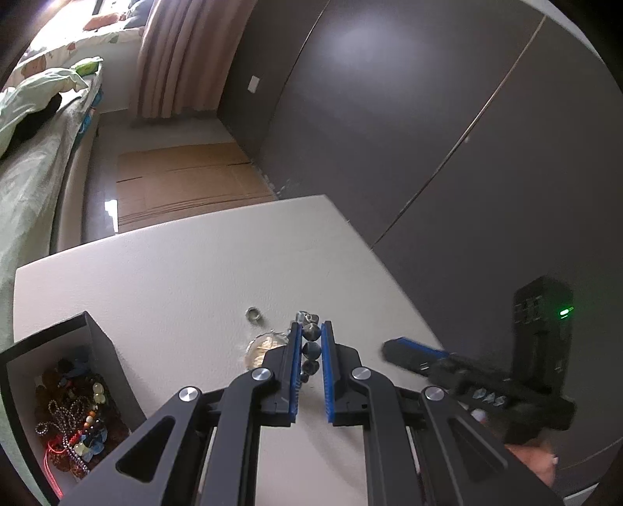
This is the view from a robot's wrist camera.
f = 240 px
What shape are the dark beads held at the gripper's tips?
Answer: Round
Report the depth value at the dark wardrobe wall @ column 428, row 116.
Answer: 47.2 cm
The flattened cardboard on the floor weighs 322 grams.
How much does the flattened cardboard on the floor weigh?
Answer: The flattened cardboard weighs 322 grams.
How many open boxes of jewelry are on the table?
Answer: One
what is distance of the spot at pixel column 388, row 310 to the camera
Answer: 27.0 cm
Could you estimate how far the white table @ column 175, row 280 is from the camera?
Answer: 18.8 cm
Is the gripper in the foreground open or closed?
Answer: Nearly closed
